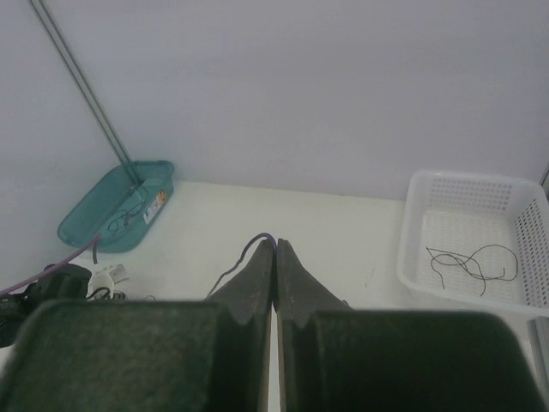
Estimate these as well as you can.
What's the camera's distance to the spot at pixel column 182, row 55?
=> 81.1 cm from the camera.
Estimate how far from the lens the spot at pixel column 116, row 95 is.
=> Looks like 97.1 cm.
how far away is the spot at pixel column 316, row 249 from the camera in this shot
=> It's about 83.8 cm away.
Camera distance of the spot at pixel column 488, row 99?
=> It's about 66.4 cm away.
